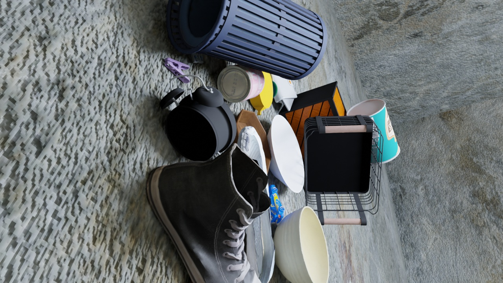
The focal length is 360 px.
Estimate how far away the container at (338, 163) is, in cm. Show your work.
Opposite edges: (343, 116), (343, 224)
Physical size: about 25.1 cm
Size in the image = 224 - 116 = 108 px
Distance = focal length * physical size / size in the image = 360 * 25.1 / 108 = 83.7 cm
